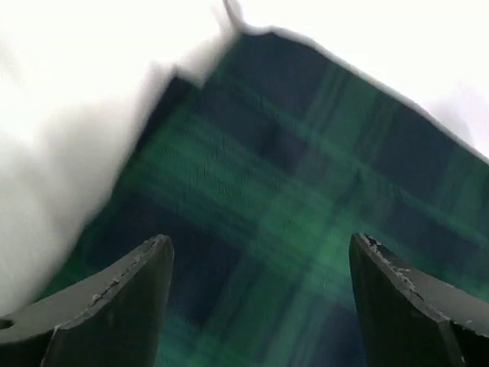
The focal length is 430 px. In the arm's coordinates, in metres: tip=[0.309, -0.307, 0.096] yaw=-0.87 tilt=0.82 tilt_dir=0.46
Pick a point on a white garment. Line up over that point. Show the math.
White garment: pixel (48, 33)
Going straight down, the gripper lands at: (232, 217)
Offset right in the picture ≈ -0.080 m
Offset up in the picture ≈ 0.086 m
Picture right, in the arm's axes = (cos(yaw), sin(yaw)) = (cos(-0.87), sin(-0.87)) = (0.645, -0.764)
Picture up, in the arm's axes = (-sin(yaw), cos(yaw)) = (0.764, 0.645)
Move = offset right * picture right + offset up * picture up = -0.080 * (0.645, -0.764) + 0.086 * (0.764, 0.645) = (0.014, 0.117) m
Goal = tip + move = (0.309, -0.307) + (0.014, 0.117) = (0.323, -0.190) m
Distance to move = sqrt(0.014^2 + 0.117^2) = 0.118 m
Lined up already (within 0.02 m)? 0.118 >= 0.02, so no
